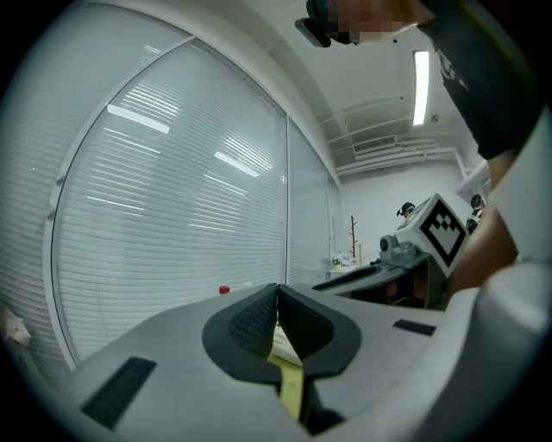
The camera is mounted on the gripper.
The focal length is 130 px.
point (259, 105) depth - 85 cm.
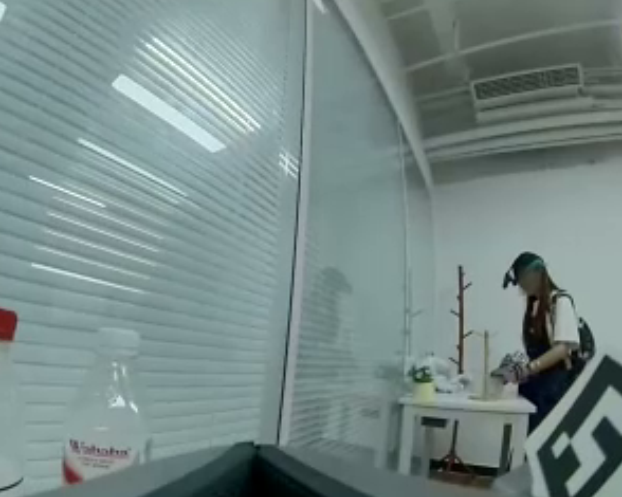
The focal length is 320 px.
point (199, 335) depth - 49 cm.
